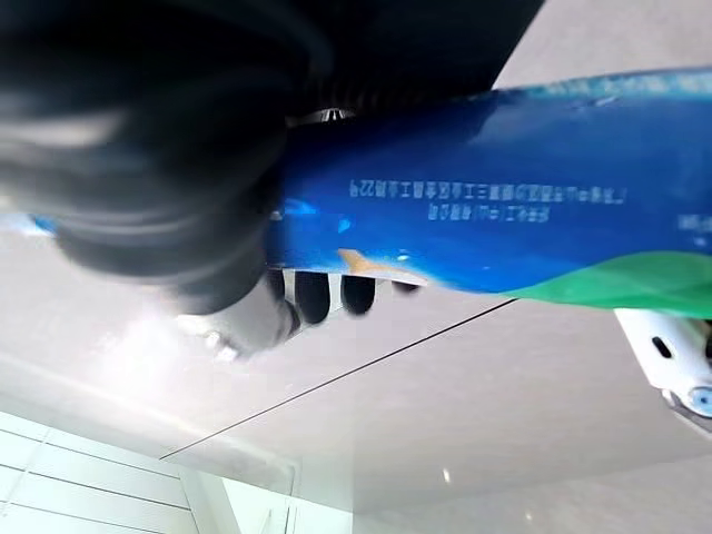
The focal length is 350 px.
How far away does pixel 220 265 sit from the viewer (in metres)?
0.075

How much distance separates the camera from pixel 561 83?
0.067m

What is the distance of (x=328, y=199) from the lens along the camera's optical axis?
81 millimetres

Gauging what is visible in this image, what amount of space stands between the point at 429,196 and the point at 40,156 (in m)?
0.065

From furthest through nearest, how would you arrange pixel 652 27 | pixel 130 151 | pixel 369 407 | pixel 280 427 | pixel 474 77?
pixel 280 427 → pixel 369 407 → pixel 652 27 → pixel 474 77 → pixel 130 151

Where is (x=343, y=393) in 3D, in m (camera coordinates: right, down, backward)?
(0.012, 0.281, -0.909)

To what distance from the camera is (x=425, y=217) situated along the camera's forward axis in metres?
0.075

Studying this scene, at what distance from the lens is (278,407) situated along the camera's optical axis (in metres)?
0.992

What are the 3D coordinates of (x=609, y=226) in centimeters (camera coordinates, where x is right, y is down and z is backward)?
(4.8, -1.0, -6.3)

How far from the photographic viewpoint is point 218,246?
71 mm

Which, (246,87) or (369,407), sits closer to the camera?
(246,87)

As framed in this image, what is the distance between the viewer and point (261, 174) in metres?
0.069

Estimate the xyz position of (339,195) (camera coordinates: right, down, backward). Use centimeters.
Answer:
(0.0, -2.0, -8.0)

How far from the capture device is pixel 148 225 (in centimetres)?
6.1

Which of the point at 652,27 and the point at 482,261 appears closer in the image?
the point at 482,261

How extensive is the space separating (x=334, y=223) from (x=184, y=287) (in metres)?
0.037

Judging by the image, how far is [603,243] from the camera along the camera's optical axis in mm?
65

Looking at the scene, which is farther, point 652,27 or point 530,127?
point 652,27

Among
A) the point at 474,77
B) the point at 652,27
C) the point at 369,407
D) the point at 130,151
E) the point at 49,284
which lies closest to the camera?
the point at 130,151

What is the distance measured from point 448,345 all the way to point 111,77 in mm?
765

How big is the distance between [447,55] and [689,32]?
497mm

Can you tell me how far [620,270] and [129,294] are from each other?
75.4 cm

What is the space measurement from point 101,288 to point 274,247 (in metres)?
0.718
